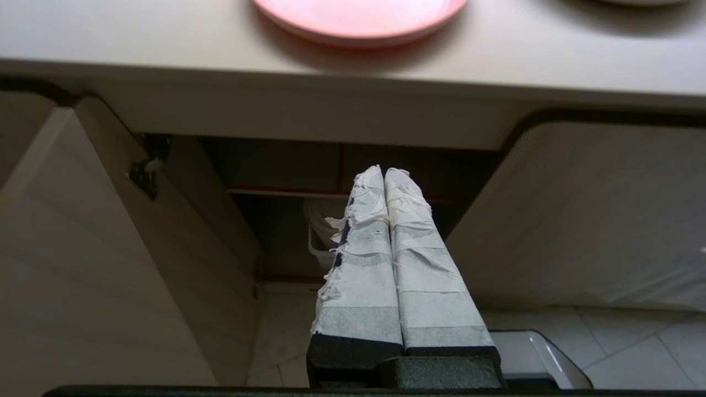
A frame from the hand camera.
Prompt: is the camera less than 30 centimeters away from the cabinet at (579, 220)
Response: No

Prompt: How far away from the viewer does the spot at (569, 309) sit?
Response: Approx. 113.2 centimeters

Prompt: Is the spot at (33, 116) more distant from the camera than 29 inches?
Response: No

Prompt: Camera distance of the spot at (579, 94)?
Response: Approx. 28.7 centimeters

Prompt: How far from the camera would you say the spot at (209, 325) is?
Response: Approx. 68.7 centimeters

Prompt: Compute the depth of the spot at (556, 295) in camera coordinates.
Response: Approx. 91.5 centimeters

